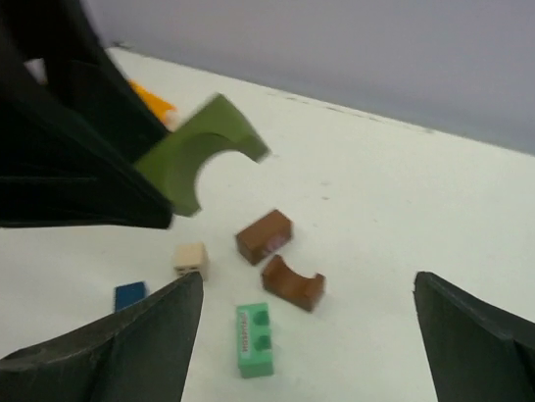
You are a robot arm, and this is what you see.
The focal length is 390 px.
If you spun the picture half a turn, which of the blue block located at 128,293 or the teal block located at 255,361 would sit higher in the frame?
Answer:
The teal block
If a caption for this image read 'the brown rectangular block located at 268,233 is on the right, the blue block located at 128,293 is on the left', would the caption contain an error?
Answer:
No
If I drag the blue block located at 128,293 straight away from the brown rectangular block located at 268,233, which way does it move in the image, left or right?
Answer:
Left
